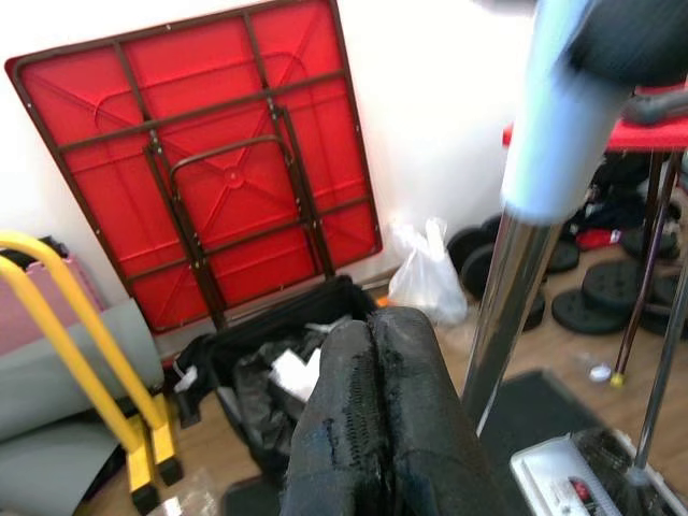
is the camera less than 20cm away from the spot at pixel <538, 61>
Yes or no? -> Yes.
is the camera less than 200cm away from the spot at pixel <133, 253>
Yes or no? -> Yes.
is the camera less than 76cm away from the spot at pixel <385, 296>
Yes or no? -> No.
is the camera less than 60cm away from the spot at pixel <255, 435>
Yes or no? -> No.
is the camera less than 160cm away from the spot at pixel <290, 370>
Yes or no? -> Yes.
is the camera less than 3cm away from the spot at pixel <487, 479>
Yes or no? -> No.
